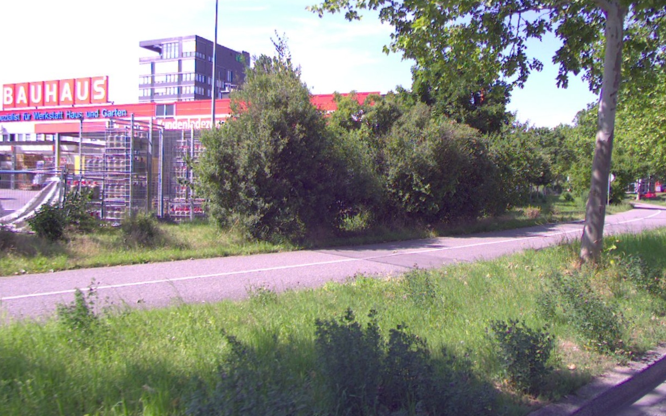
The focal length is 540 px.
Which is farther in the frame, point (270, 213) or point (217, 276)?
point (270, 213)

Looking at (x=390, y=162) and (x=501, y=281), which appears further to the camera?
(x=390, y=162)

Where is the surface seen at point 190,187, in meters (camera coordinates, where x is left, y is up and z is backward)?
(3.69, 0.52, -13.93)

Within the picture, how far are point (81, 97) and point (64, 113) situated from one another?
2.80m

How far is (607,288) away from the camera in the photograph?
302 inches

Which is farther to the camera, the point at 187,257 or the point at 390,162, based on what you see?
the point at 390,162

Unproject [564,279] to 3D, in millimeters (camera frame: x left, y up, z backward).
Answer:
(-3351, -995, -8105)

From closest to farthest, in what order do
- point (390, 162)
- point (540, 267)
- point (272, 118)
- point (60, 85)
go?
point (540, 267), point (272, 118), point (390, 162), point (60, 85)

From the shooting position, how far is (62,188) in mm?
15797

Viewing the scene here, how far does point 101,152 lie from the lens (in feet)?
64.6

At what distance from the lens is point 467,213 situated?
1892 centimetres

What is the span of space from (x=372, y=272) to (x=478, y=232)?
1008 centimetres

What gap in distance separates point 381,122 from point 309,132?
5416mm

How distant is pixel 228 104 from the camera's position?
1303 centimetres

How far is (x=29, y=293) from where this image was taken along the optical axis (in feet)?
22.8

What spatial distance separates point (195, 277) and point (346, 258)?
364 centimetres

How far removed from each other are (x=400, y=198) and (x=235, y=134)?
6.10m

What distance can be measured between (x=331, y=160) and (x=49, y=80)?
184 ft

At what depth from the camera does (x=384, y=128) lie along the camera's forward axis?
18.6 metres

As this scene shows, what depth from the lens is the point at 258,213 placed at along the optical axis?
40.8 ft

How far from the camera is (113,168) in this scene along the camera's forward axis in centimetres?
1966

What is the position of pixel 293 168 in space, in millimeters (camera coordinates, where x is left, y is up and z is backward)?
(924, 886, -12741)

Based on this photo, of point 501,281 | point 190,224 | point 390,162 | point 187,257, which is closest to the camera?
point 501,281
